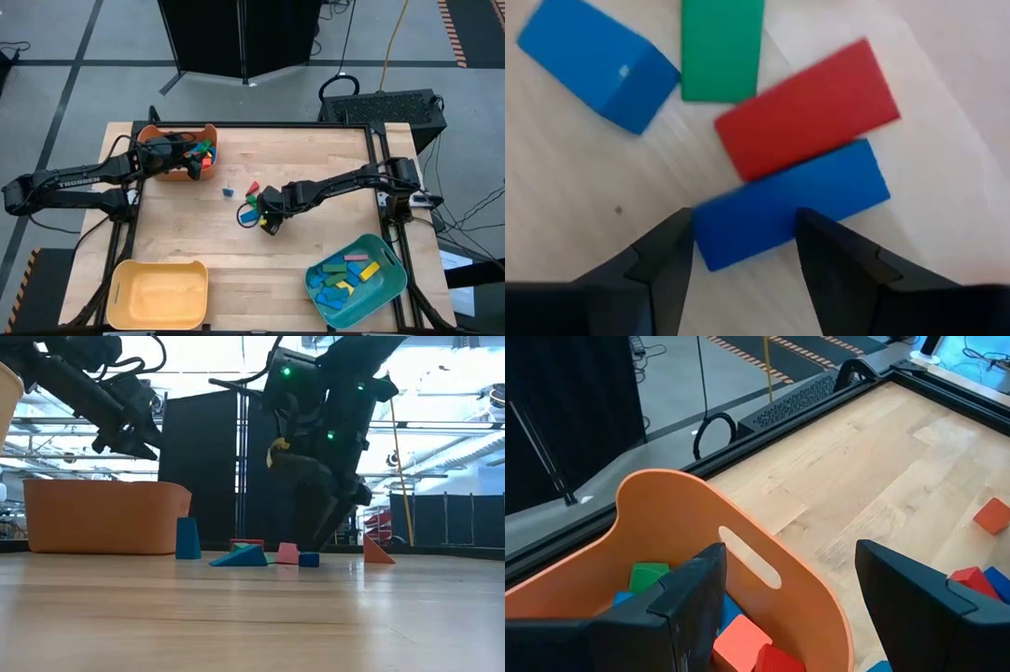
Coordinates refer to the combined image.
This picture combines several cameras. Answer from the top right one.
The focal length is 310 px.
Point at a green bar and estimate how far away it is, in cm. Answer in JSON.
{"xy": [721, 41], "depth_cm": 11.4}
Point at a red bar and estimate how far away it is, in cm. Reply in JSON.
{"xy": [808, 108], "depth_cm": 10.9}
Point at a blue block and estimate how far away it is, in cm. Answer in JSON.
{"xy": [598, 59], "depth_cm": 10.8}
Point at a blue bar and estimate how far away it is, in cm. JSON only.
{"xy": [743, 230], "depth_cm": 11.5}
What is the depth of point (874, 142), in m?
0.125
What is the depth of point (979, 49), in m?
0.122
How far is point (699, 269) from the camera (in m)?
0.128
